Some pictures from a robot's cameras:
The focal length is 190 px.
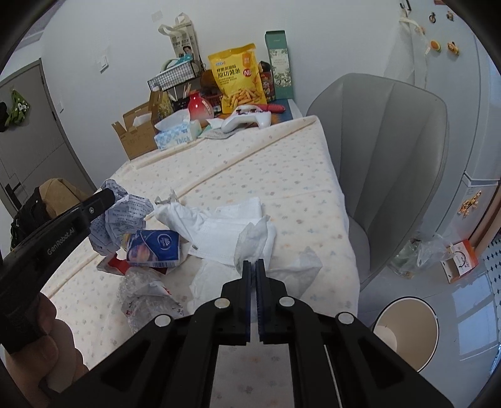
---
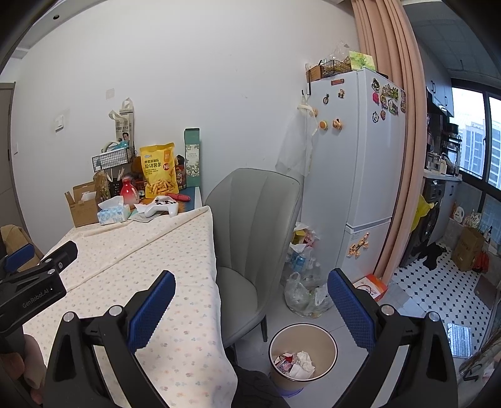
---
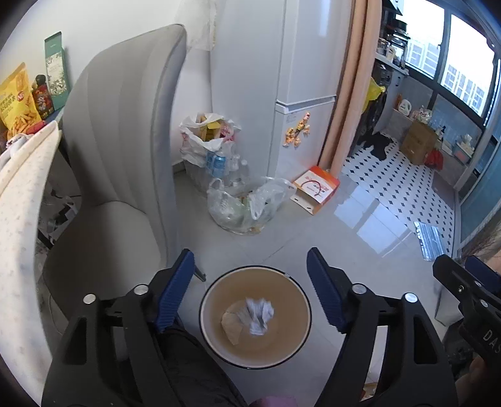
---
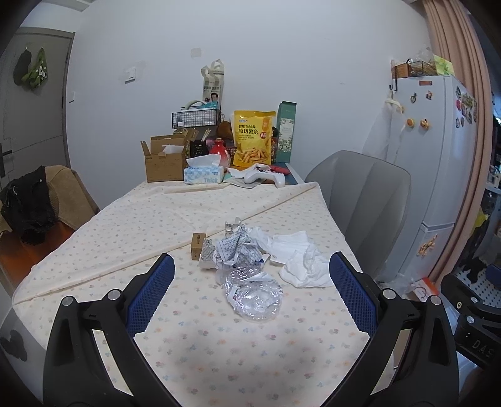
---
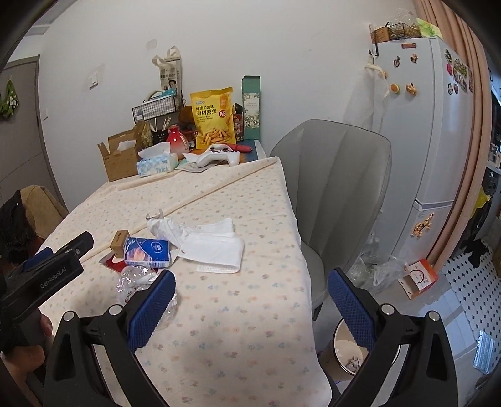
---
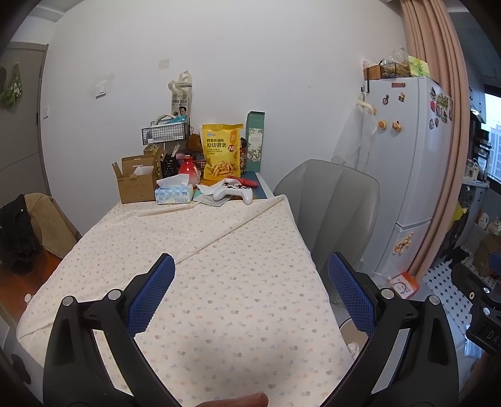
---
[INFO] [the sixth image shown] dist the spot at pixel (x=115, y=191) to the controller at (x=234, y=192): 96.5 centimeters
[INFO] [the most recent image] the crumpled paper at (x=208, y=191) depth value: 77.6 centimeters
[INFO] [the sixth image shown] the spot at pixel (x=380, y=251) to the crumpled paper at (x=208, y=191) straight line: 110.3 centimeters
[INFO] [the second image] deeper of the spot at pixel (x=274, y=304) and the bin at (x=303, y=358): the spot at pixel (x=274, y=304)
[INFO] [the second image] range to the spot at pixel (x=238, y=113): 109.3 centimeters
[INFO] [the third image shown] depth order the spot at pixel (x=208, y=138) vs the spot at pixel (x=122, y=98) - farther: the spot at pixel (x=208, y=138)
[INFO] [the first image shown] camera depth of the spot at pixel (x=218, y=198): 31.9 centimeters
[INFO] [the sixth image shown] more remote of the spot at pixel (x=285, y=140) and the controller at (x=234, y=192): the spot at pixel (x=285, y=140)
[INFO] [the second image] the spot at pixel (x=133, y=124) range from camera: 92.9 centimeters
